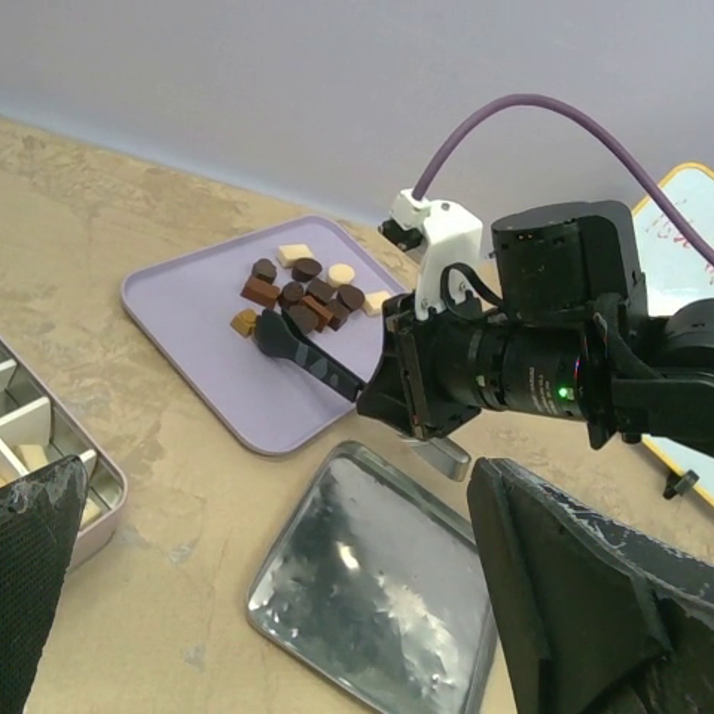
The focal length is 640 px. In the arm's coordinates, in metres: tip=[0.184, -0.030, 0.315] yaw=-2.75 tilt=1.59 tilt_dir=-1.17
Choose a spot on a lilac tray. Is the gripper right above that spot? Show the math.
Lilac tray: pixel (274, 405)
Spot straight below the gripper: below the image
Offset right in the image ≈ 0.087 m
Offset up in the image ≈ 0.278 m
Image right, in the arm's axes = (cos(yaw), sin(yaw)) = (cos(-2.75), sin(-2.75)) = (-0.924, -0.382)
Image up, in the arm's axes = (-sin(yaw), cos(yaw)) = (0.382, -0.924)
Move = offset right × image right + offset up × image up = 0.087 × (-0.924, -0.382) + 0.278 × (0.382, -0.924) = (0.026, -0.290) m
Goal = tip + move = (0.184, -0.030) + (0.026, -0.290) = (0.210, -0.320) m
Length of the move = √(0.026² + (-0.290)²) = 0.291 m
Lined up (within 0.02 m)? 0.291 ≥ 0.02, so no
